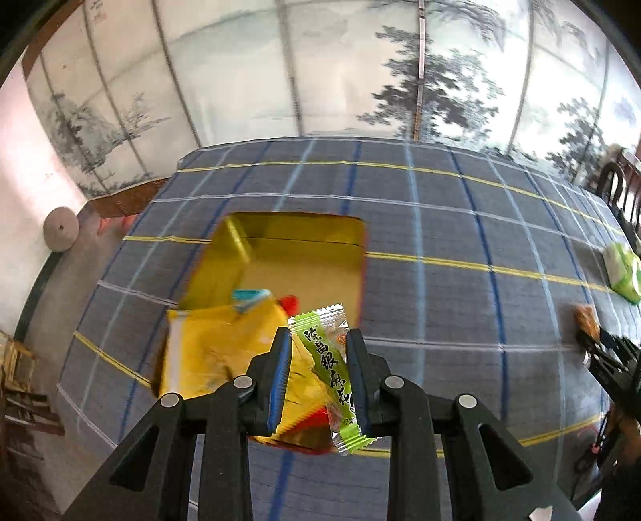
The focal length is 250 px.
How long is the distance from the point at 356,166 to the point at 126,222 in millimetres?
2007

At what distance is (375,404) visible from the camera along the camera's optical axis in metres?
0.067

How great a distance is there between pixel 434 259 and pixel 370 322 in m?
0.119

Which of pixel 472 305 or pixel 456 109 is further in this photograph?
pixel 456 109

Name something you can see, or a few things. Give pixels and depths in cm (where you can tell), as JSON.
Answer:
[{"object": "open tin", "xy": [297, 237], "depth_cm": 31.0}, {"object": "green snack packet", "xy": [327, 361], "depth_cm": 11.1}, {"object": "tissue pack", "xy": [623, 273]}, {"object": "large yellow packet", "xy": [216, 349], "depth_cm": 17.7}]

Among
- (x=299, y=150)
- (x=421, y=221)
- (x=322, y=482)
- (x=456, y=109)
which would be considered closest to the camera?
(x=322, y=482)

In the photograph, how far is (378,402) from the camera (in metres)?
0.068

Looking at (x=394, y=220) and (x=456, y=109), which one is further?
(x=456, y=109)

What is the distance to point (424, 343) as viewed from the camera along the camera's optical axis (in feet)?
0.741

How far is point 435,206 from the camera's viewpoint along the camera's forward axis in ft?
1.119

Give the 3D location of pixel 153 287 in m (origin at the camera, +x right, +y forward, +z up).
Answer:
(-0.243, 0.303, -0.022)

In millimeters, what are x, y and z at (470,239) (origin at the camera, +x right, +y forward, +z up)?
(211, 297, 47)

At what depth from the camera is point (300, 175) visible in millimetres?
417

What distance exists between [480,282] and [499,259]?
0.198ft

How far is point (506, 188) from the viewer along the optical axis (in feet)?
1.194

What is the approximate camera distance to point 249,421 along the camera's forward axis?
60mm

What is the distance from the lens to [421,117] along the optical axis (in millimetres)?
765

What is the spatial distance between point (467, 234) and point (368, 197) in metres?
0.160
